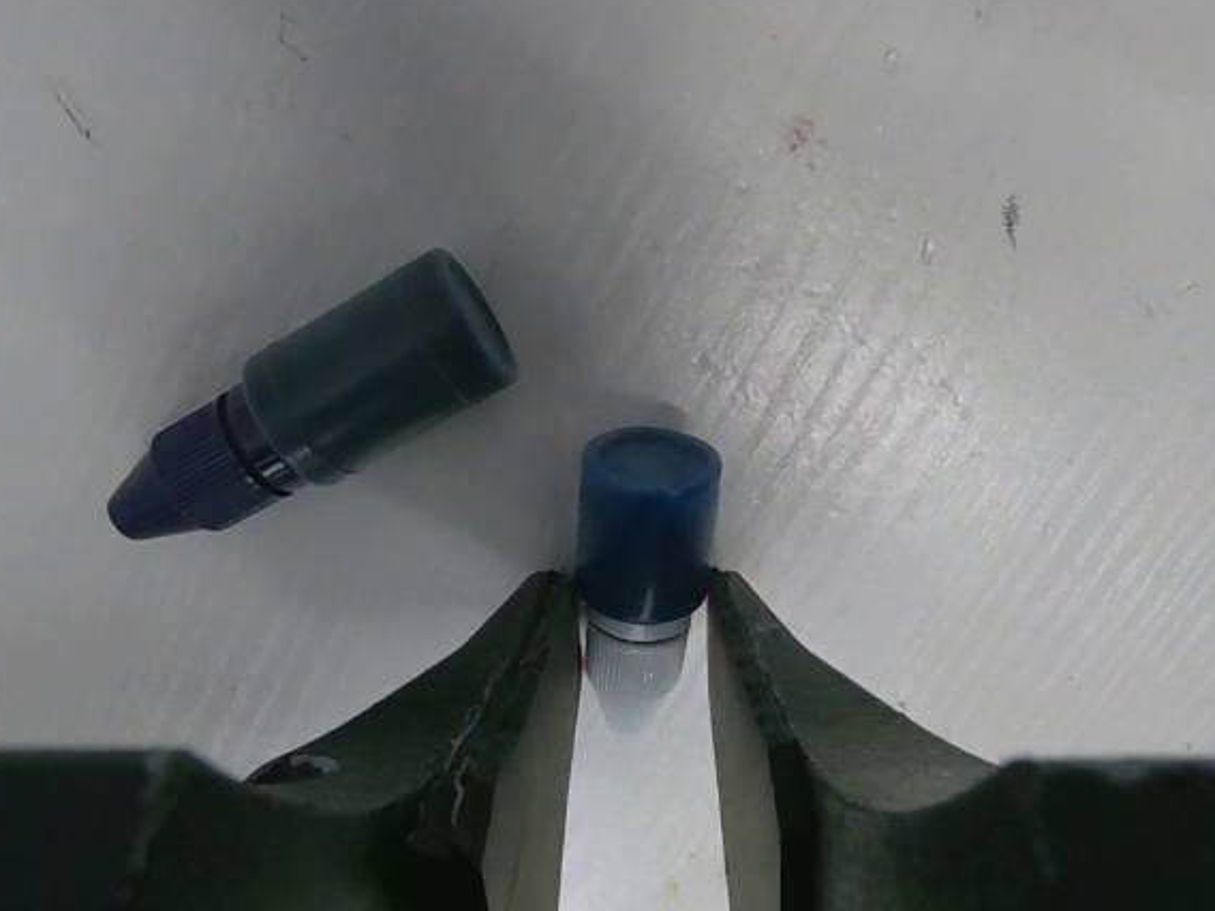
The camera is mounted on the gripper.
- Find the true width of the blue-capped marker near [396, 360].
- Best guess: 1.9 cm.
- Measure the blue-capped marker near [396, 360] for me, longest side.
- Looks like 6.0 cm.
